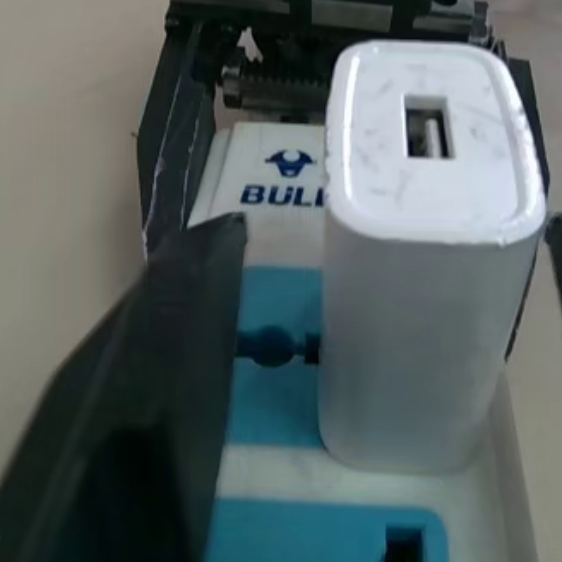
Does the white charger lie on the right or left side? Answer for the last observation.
right
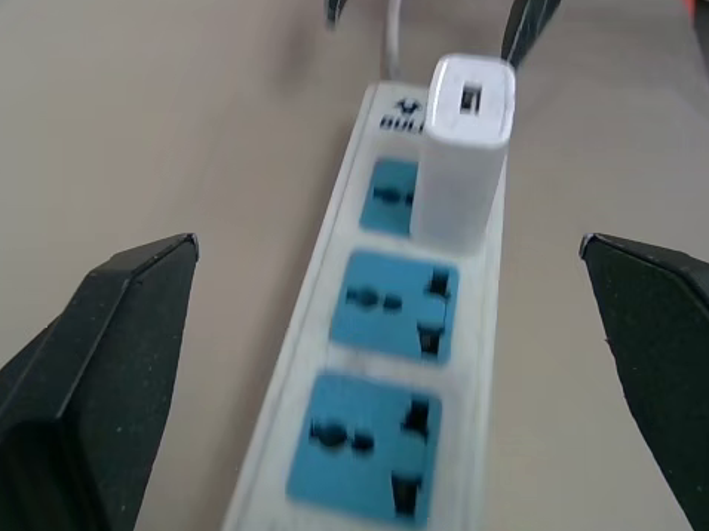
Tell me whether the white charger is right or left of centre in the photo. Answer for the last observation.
right
